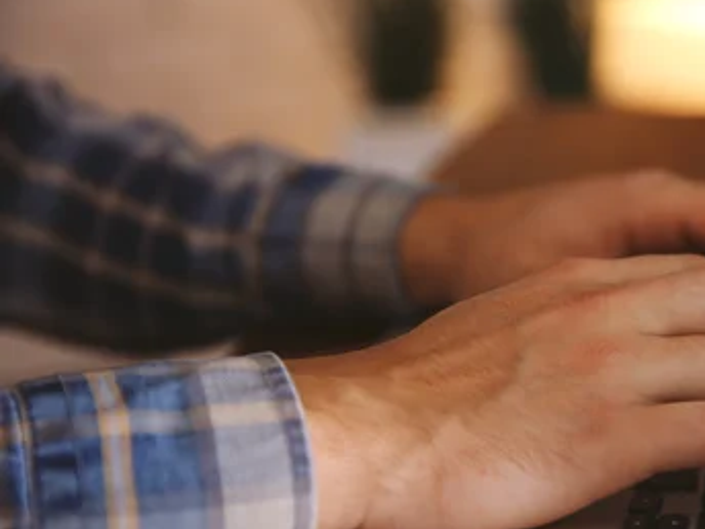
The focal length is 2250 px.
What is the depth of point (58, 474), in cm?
64.9
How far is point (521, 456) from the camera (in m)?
0.672
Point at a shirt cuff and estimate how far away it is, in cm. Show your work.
Location: (341, 240)
Edges: (267, 224), (400, 255)
Span in the image = √((400 - 267)² + (255 - 224)²) = 137 px
True span ≈ 5.5 cm
Depth = focal length · true span / span in the image = 2250 · 5.5 / 137 = 90.3 cm
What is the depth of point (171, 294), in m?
0.940
